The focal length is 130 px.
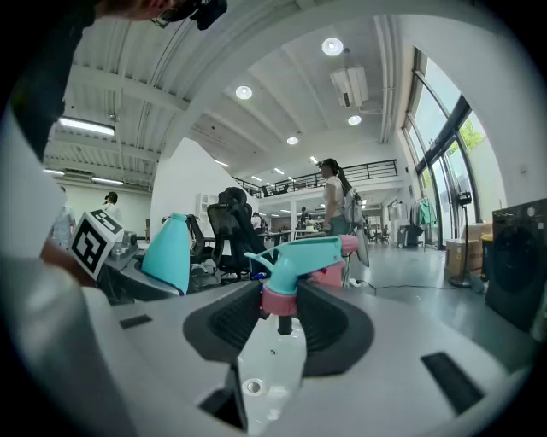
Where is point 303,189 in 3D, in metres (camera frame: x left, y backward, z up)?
(-1.295, -6.359, 1.390)

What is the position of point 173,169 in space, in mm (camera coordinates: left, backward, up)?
(2518, -2490, 1154)

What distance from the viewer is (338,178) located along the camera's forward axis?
1.279m

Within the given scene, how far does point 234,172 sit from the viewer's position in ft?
26.540

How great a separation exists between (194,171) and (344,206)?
12.751 feet

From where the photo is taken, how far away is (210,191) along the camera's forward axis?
151.55 inches

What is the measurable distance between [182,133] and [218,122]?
4.128 metres

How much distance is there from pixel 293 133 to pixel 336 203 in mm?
5986

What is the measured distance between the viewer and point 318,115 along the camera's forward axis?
4510 millimetres

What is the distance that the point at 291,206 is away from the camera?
6.742 m

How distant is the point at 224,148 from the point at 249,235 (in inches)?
280.46

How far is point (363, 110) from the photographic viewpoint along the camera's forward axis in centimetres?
348.6

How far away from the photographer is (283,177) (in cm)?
868.9

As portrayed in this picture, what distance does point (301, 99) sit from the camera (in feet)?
12.549

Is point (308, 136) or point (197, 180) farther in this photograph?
point (308, 136)

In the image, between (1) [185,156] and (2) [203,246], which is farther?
(1) [185,156]

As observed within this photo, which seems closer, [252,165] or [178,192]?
[178,192]
